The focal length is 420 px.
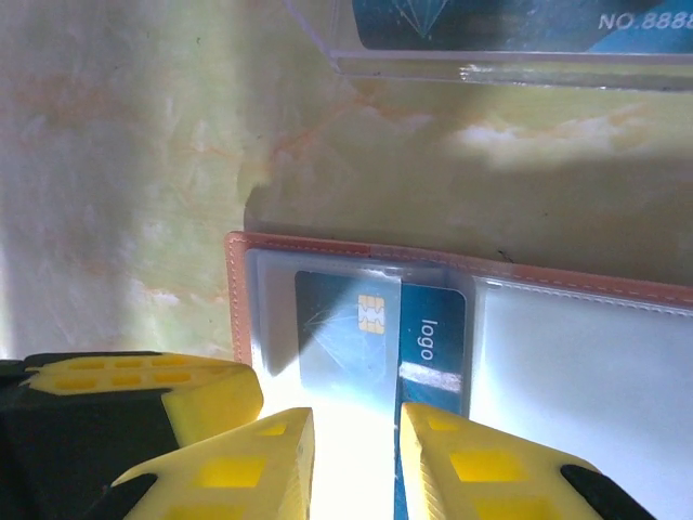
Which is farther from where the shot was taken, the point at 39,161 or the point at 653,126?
the point at 39,161

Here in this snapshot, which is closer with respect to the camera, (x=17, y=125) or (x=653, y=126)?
(x=653, y=126)

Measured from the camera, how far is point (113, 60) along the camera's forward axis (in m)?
0.176

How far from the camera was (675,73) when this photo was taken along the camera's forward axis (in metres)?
0.086

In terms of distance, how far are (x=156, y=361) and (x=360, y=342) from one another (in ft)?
0.234

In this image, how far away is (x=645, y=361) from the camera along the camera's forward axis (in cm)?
8.6

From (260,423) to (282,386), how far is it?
6.6 centimetres

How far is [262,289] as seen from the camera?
0.144 metres

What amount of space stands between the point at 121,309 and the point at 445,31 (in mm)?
195

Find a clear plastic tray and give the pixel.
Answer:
[509, 60]

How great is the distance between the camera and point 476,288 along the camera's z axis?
10.5cm

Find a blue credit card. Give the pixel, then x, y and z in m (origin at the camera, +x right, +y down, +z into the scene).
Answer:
(344, 325), at (-0.001, 0.019, 0.125)

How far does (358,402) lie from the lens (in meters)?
0.128

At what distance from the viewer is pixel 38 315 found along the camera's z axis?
0.264 metres

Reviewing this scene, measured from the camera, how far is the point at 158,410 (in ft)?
0.351

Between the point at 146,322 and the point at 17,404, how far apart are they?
0.110 m

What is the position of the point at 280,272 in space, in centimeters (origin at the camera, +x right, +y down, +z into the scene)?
(-2.2, 0.4, 13.6)

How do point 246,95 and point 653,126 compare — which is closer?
point 653,126

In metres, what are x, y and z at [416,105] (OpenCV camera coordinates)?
(0.018, -0.042, 0.115)
